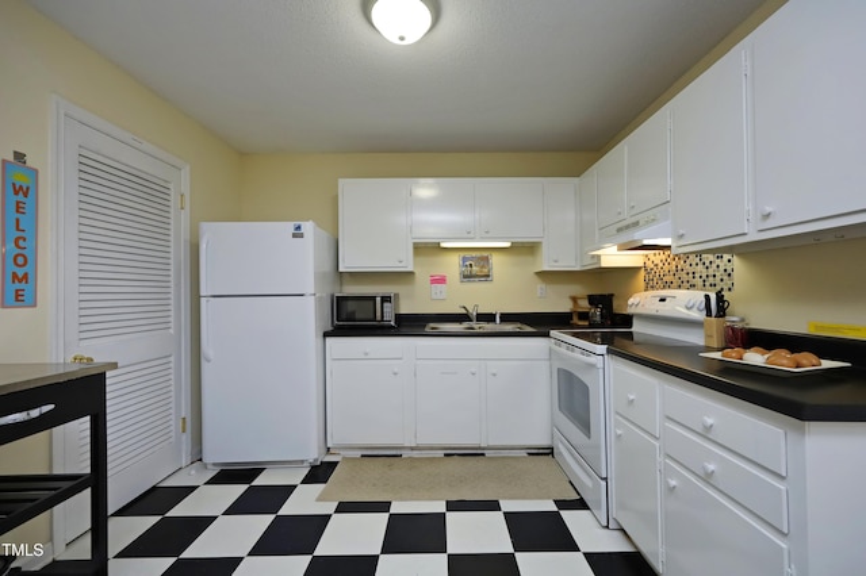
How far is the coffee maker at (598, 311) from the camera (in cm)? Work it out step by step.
Endpoints: (600, 293), (600, 326)
Physical size ≈ 26.5 cm
Size in pixels = 326 − 293 = 33 px
Focal length ≈ 380 px
Distance from the camera = focal length × physical size / size in pixels = 380 × 26.5 / 33 = 305.2 cm
